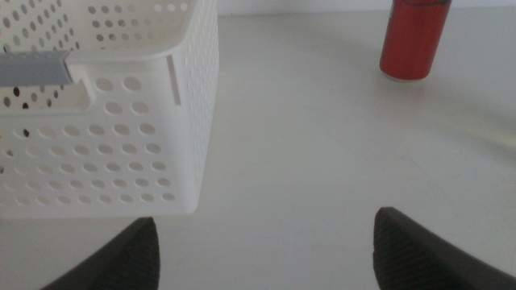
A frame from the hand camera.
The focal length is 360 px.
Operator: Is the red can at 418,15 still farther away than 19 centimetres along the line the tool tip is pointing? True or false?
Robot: true
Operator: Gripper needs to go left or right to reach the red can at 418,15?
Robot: right
